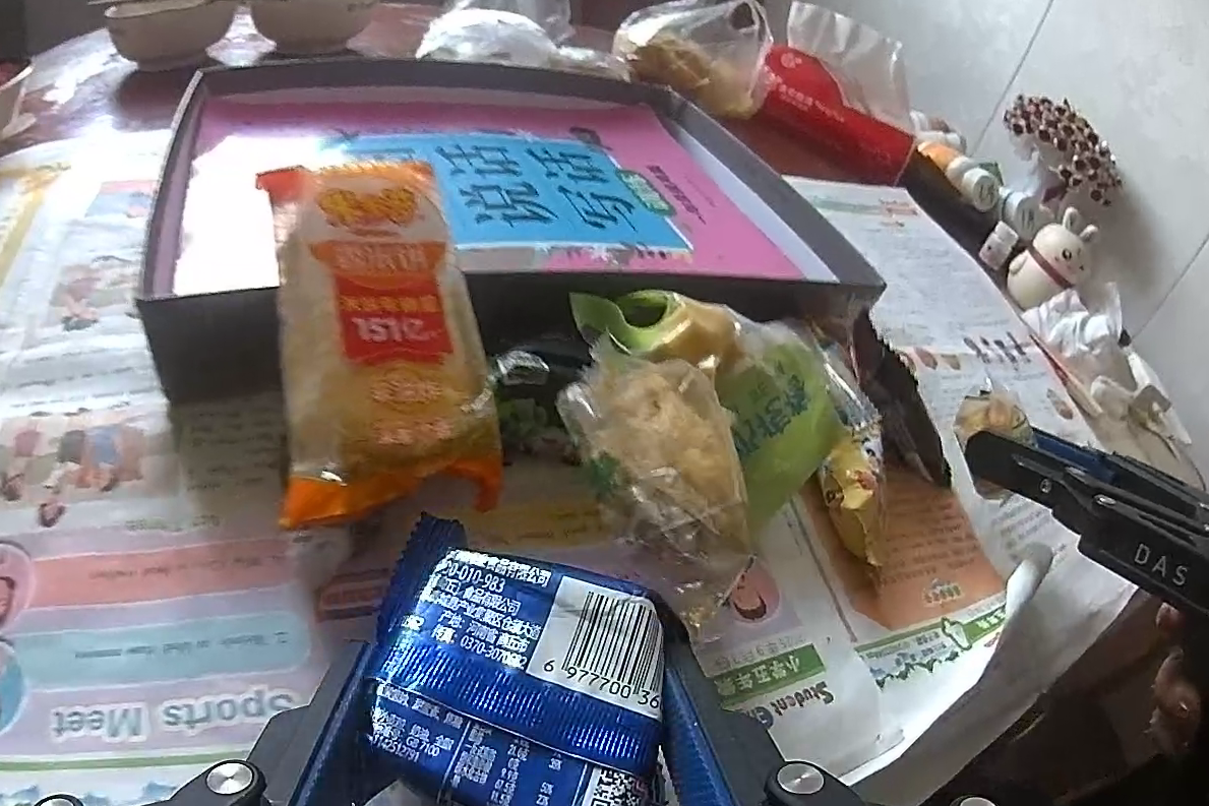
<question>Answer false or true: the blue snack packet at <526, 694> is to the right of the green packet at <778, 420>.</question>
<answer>False</answer>
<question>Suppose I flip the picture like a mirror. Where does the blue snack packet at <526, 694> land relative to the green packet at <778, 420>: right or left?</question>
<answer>Right</answer>
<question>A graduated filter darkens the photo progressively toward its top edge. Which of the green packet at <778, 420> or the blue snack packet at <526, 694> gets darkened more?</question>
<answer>The green packet</answer>
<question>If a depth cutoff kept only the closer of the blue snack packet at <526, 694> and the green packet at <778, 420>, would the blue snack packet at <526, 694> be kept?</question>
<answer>Yes</answer>
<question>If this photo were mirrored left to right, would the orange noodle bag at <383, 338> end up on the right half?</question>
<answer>Yes</answer>
